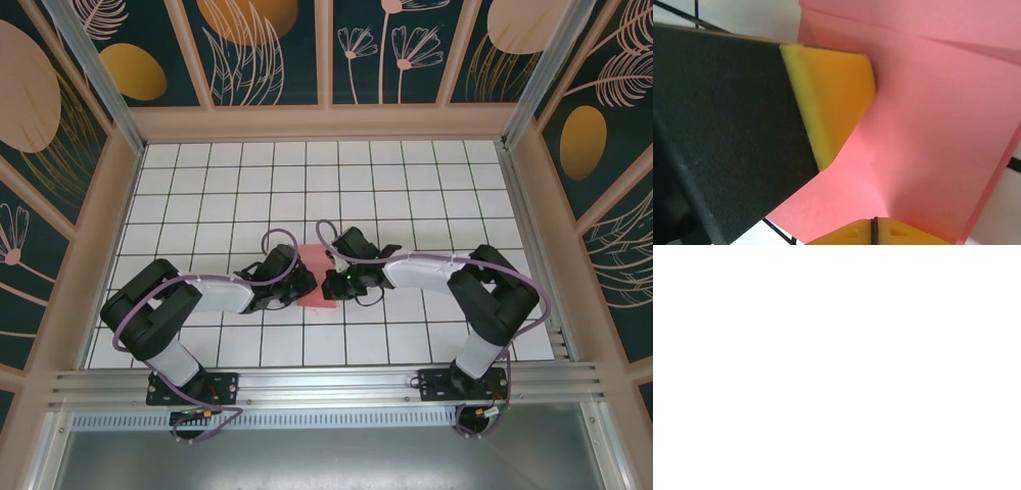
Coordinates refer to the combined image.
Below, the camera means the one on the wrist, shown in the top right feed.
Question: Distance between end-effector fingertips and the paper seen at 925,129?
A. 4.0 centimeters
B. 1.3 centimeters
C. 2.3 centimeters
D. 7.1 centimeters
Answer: A. 4.0 centimeters

